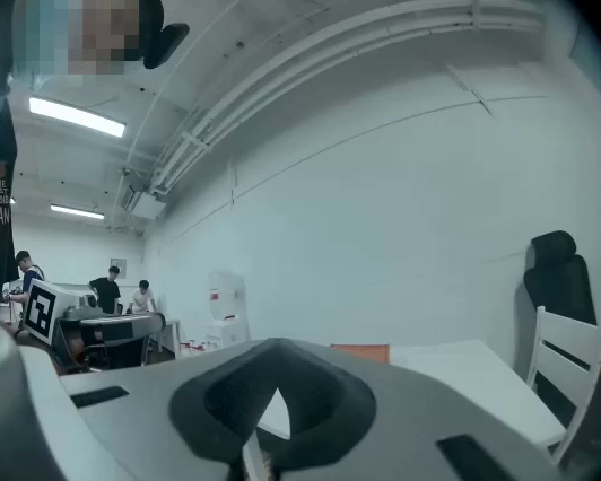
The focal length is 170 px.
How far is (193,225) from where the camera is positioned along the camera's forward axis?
2.178 m

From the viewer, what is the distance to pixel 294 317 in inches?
48.02

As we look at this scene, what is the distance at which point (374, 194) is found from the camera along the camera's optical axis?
1091 mm

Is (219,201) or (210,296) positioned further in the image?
(219,201)

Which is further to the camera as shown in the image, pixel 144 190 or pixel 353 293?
pixel 144 190

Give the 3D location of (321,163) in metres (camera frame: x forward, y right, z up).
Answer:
(1.325, 0.173, 0.622)

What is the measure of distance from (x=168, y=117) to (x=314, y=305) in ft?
9.182

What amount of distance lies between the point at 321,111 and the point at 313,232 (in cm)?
116.3

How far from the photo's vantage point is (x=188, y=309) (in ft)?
6.555

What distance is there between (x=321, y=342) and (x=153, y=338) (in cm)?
361.8

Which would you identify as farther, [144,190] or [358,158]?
[144,190]

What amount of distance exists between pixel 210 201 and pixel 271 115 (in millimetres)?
1298

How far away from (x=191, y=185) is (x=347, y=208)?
254.7 centimetres

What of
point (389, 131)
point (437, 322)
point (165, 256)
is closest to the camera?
point (437, 322)

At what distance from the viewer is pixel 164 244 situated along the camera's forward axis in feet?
8.938

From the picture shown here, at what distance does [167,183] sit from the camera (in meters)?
1.986

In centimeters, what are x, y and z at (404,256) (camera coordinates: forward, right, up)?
(94.3, 62.3, -8.9)

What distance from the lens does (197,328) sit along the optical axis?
1841mm

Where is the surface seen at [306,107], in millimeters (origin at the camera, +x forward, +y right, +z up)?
(1504, 86, 1335)

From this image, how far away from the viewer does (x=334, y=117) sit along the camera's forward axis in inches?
52.27

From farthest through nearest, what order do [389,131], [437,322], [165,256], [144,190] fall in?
[165,256] → [144,190] → [389,131] → [437,322]

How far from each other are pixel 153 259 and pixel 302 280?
3772 mm

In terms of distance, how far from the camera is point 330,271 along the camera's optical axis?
1152 mm
